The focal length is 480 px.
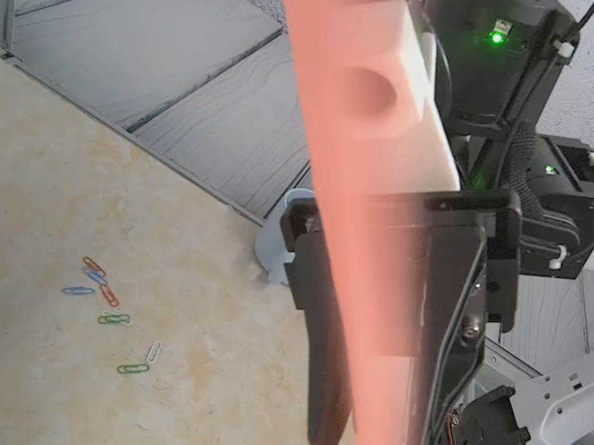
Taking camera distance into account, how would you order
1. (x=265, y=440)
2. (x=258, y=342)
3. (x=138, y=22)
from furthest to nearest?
1. (x=138, y=22)
2. (x=258, y=342)
3. (x=265, y=440)

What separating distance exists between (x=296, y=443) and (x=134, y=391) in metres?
0.167

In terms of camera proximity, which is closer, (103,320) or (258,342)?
(103,320)

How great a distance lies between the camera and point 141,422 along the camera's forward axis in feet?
1.421

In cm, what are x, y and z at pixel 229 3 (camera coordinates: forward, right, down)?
(67.6, -7.9, -25.4)

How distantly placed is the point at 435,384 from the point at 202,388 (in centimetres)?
37.2

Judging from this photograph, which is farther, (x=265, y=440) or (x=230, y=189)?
(x=230, y=189)

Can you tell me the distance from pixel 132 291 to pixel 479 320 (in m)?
0.423

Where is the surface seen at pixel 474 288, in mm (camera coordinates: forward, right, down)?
(180, 70, 24)

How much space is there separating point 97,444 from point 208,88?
46.8 centimetres

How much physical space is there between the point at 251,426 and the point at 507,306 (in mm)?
346

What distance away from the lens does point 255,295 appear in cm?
61.1

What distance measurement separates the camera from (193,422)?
1.491 ft

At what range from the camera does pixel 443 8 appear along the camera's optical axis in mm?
213

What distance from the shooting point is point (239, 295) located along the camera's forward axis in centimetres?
59.8

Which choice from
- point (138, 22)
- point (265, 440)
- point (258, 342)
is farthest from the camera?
point (138, 22)

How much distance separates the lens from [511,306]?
20.3cm

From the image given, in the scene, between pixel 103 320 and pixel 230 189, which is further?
pixel 230 189

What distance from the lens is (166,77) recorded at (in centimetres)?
72.9

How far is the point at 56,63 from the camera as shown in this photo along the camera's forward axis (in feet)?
2.509

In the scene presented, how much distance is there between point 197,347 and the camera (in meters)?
0.516

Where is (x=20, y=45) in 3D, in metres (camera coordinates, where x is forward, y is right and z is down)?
(0.769, -0.376, -0.221)

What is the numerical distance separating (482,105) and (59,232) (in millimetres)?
464
